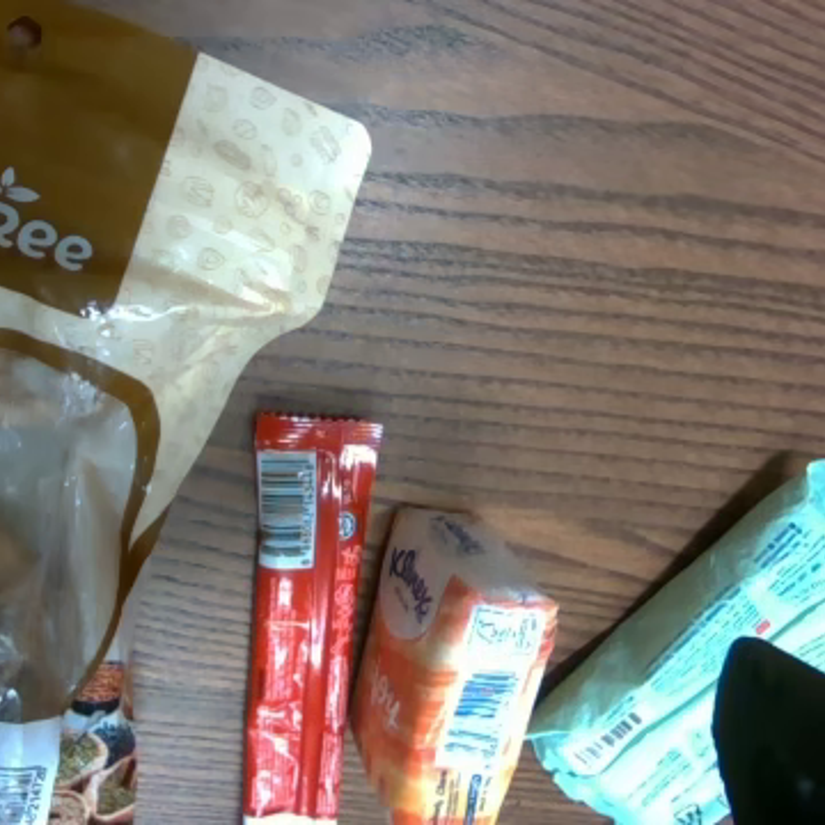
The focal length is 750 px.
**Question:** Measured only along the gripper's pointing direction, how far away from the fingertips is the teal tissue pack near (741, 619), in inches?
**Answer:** Approximately 4.1 in

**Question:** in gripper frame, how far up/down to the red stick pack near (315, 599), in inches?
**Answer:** 2.5 in down

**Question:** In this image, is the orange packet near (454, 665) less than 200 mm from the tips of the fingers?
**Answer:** Yes

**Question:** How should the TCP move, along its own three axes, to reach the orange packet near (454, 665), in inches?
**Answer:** 1.3 in right, 2.2 in down, 2.3 in forward

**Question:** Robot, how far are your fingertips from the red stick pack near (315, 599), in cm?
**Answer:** Approximately 11.1 cm

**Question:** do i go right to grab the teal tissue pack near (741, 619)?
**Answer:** Yes

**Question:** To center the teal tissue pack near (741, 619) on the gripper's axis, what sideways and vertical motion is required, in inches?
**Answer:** 5.1 in right, 3.3 in down

